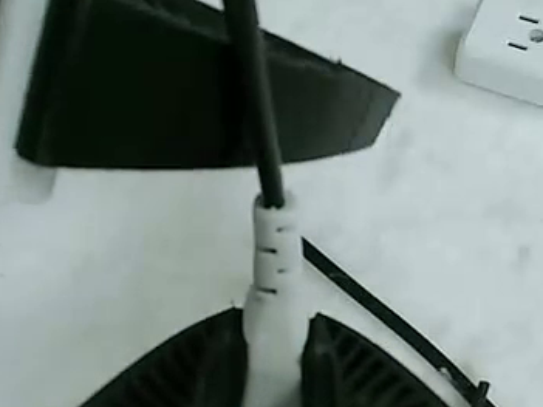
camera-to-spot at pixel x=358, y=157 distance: 26.4 centimeters
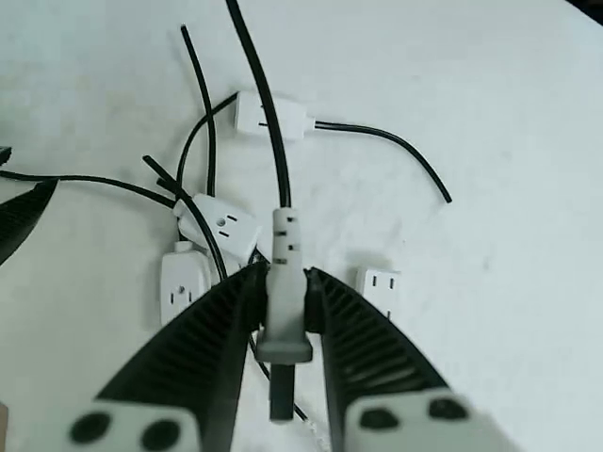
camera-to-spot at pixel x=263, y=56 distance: 33.1 centimeters
